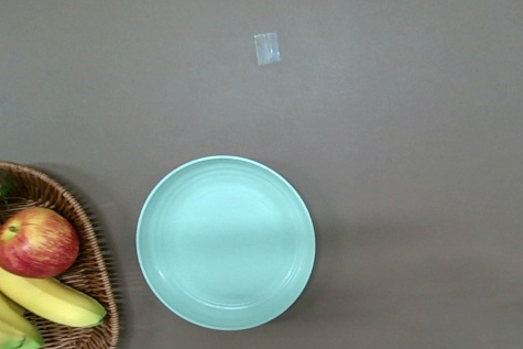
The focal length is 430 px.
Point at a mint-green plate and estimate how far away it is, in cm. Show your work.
Location: (227, 242)
Opposite edges: (137, 243), (314, 243)
Span in the image = 314 - 137 = 177 px
Physical span: about 19.7 cm
Depth = focal length * physical span / span in the image = 430 * 19.7 / 177 = 47.9 cm
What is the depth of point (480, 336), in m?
0.519
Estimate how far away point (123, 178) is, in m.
0.480
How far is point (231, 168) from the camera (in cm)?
46.9
